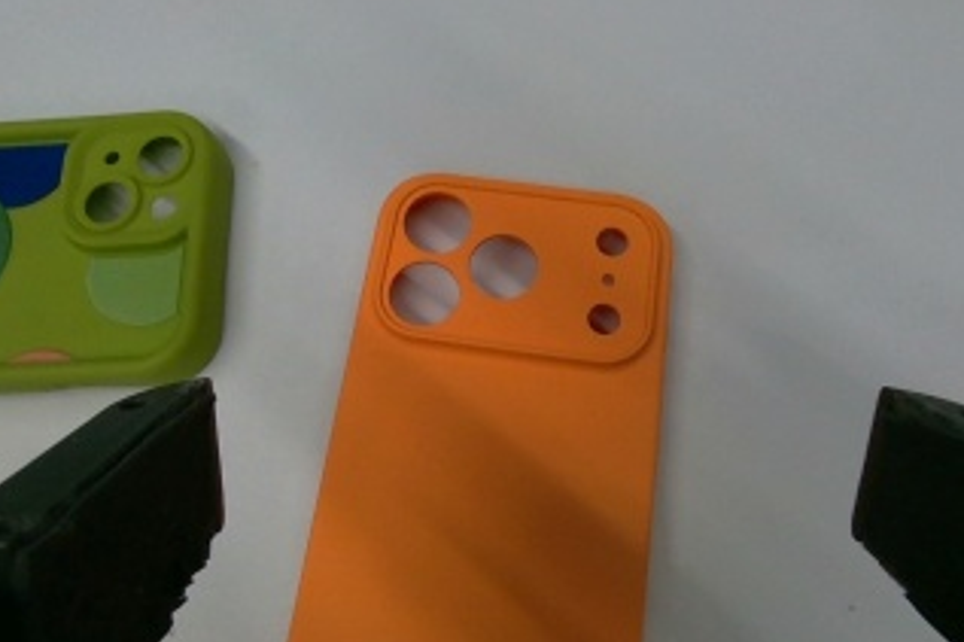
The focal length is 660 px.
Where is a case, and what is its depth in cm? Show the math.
Pixel: (497, 491)
Edge pixels: (329, 442), (656, 471)
Size in pixels = √((656 - 329)² + (471 - 442)²) = 328 px
Real size ≈ 7.5 cm
Distance = focal length × real size / size in pixels = 660 × 7.5 / 328 = 15.1 cm
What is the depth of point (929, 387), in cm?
15.9
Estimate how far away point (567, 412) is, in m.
0.15
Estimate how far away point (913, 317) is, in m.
0.17
